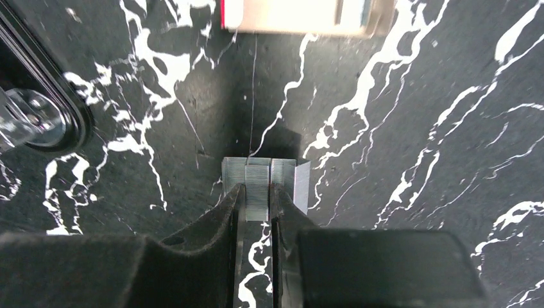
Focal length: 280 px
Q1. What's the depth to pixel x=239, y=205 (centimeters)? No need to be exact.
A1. 12

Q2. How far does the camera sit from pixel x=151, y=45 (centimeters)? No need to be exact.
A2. 14

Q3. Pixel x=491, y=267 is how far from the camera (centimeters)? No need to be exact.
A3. 23

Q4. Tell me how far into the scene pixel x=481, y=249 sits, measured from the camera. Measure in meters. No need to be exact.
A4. 0.22

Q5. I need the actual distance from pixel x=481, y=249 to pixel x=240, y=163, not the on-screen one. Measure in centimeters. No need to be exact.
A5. 21

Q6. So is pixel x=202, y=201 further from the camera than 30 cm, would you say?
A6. no

